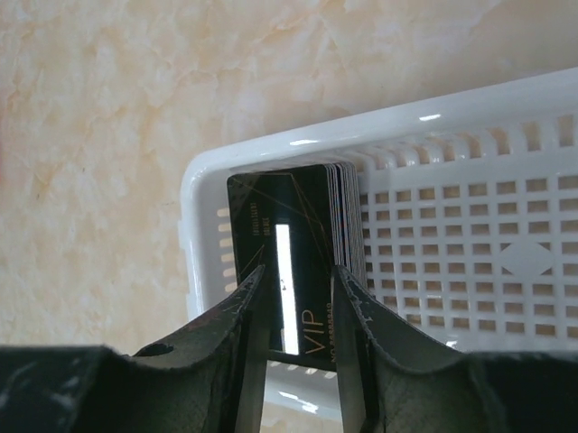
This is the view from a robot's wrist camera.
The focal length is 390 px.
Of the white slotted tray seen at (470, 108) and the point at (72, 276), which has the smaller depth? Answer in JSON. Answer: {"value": "white slotted tray seen at (470, 108)"}
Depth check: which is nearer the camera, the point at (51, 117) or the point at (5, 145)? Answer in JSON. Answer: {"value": "point at (51, 117)"}
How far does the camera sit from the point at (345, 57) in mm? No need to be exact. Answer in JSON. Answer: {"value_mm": 173}
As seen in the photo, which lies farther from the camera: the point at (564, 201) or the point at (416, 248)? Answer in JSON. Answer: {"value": "point at (416, 248)"}
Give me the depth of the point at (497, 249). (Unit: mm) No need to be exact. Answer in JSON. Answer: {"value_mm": 139}
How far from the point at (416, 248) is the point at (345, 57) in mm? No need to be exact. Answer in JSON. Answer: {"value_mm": 90}
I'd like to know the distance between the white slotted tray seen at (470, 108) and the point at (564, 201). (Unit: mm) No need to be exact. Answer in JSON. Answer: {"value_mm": 52}
